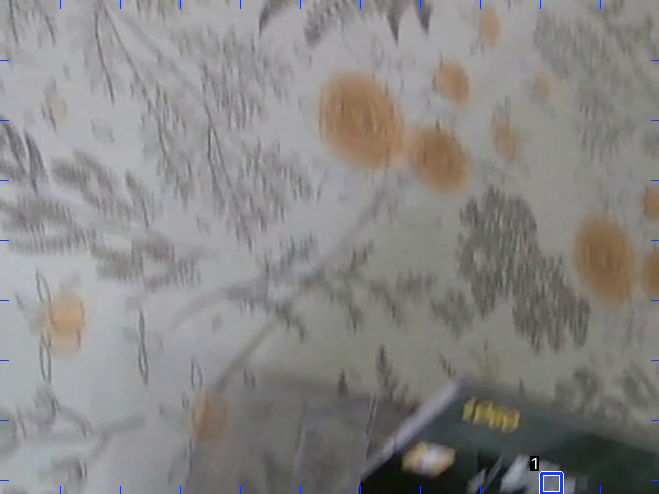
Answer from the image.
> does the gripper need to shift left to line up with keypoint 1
No
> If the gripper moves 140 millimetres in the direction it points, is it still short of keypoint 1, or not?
No
